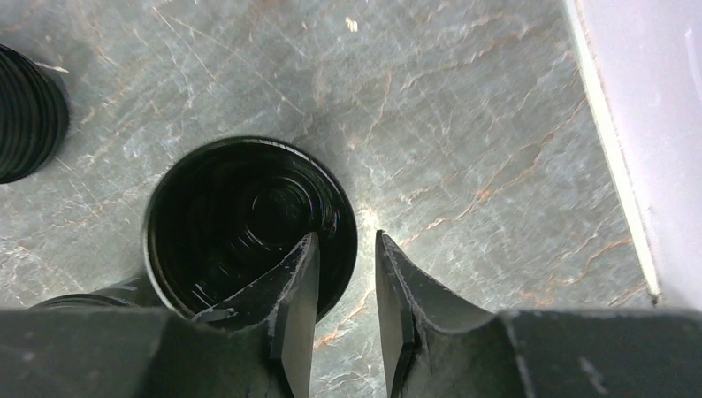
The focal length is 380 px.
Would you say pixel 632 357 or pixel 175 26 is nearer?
pixel 632 357

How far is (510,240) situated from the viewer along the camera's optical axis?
11.63 inches

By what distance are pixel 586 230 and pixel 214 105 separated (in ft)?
0.979

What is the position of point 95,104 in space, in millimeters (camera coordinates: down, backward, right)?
(-66, -266, -179)

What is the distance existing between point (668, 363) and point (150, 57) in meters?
0.309

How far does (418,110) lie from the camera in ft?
0.921

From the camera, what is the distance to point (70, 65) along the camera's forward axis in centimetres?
26.3

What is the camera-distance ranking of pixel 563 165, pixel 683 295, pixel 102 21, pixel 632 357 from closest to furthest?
1. pixel 632 357
2. pixel 102 21
3. pixel 563 165
4. pixel 683 295

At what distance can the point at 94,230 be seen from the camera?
0.275 metres

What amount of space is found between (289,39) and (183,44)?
7.4cm

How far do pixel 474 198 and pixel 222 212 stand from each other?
18.2 centimetres

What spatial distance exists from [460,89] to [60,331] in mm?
285

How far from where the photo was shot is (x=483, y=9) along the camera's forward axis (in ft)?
0.906

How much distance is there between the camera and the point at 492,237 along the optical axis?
0.294 m

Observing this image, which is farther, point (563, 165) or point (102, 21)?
point (563, 165)

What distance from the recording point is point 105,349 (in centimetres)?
3.2

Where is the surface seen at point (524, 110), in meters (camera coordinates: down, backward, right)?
(-0.066, -0.286, 0.131)

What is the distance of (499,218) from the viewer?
11.53 inches

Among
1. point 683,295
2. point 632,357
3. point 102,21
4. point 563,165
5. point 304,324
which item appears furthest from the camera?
point 683,295

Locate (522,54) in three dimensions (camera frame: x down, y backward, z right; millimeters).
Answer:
(-107, -281, 127)

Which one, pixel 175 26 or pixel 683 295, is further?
pixel 683 295

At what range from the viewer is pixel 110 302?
7.54 inches

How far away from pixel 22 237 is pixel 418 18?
1.070ft
